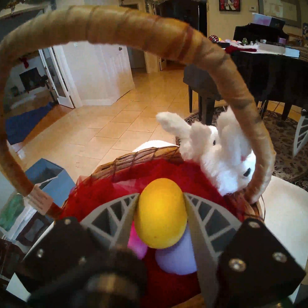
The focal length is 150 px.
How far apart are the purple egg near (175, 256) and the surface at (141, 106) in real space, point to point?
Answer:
Approximately 9 ft
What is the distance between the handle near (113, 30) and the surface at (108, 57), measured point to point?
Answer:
Approximately 10 ft
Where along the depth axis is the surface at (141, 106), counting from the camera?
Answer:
Approximately 9 ft
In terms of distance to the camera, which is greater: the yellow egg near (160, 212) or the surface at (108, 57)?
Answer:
The surface at (108, 57)
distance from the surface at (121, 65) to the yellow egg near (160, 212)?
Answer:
Approximately 11 ft
